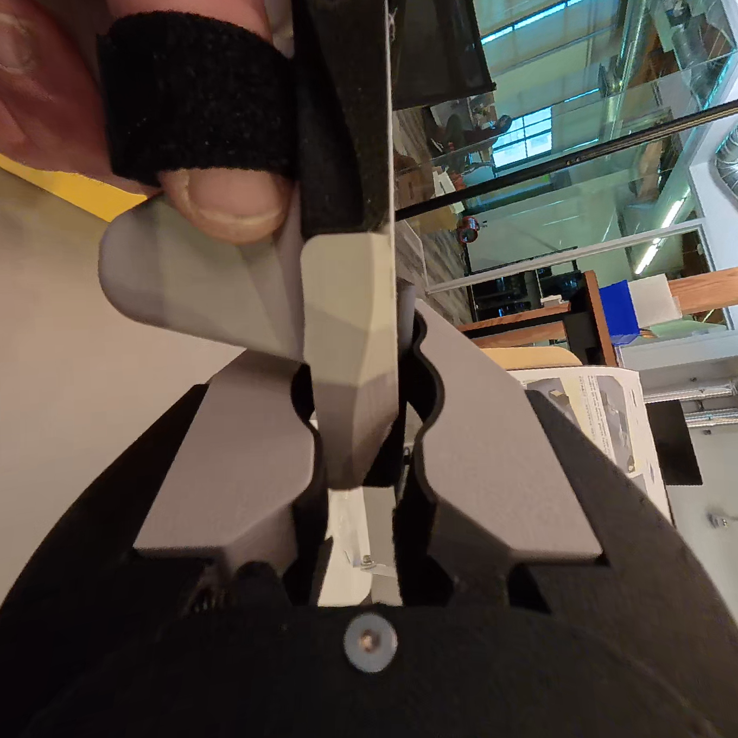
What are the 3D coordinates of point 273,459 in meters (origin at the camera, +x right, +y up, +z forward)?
(-0.017, -0.016, 0.078)

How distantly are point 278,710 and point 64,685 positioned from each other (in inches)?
1.00

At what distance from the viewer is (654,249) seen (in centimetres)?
484.5

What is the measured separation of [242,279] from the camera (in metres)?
0.08

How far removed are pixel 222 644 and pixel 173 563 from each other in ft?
0.06

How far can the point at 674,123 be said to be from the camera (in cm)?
156.3

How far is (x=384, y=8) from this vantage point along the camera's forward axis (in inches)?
2.36

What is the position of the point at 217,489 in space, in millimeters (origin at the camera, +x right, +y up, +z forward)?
(-25, -19, 73)

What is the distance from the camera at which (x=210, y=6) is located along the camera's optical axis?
64 millimetres

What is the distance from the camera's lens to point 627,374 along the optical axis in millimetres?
648

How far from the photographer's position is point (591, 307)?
164.4 centimetres

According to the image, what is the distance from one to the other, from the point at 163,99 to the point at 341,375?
2.07 inches

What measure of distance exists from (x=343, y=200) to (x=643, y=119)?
4.77m

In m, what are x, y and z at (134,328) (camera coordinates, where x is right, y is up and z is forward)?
(-0.176, 0.032, 0.325)

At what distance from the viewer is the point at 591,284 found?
163.1 cm

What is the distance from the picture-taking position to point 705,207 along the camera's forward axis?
140.21 inches
